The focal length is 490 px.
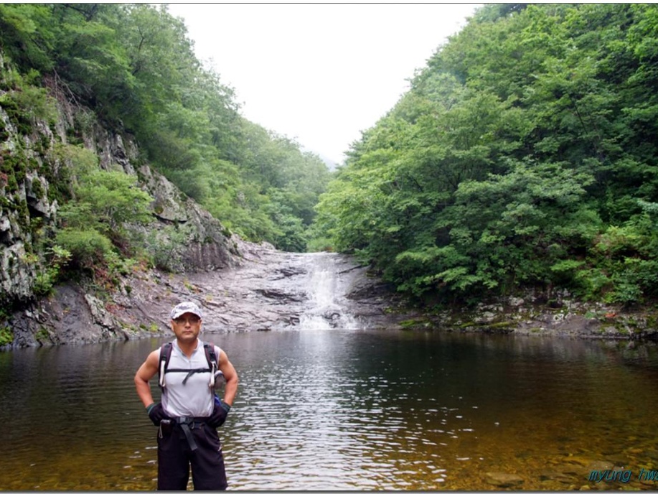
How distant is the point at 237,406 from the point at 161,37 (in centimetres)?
3139

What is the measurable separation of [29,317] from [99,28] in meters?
17.7

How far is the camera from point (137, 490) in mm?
5442

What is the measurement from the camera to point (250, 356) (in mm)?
15780

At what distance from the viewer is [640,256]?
21005mm

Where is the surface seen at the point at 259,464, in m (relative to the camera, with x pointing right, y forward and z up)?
(-0.89, 6.28, -2.77)

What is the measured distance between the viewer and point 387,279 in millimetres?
29782

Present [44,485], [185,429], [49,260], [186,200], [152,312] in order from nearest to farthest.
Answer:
[185,429] → [44,485] → [49,260] → [152,312] → [186,200]

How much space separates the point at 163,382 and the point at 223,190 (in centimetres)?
4607

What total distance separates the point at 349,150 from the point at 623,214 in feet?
97.3

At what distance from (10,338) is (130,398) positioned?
10.2 meters

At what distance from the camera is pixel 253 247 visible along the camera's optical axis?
40.0 metres

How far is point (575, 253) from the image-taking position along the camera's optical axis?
24.6 m

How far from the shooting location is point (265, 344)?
19491 millimetres

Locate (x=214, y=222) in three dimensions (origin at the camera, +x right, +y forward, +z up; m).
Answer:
(-8.42, 36.11, 1.81)

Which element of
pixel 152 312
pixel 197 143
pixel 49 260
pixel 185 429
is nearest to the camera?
pixel 185 429

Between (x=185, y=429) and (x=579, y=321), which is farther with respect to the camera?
(x=579, y=321)

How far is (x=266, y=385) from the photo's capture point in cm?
1126

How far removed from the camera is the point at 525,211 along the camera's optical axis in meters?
23.4

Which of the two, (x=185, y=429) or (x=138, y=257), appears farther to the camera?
(x=138, y=257)

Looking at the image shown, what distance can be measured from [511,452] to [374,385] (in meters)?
4.86

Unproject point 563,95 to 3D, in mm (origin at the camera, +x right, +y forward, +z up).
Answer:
(12248, 26054, 7927)

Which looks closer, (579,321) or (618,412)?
(618,412)
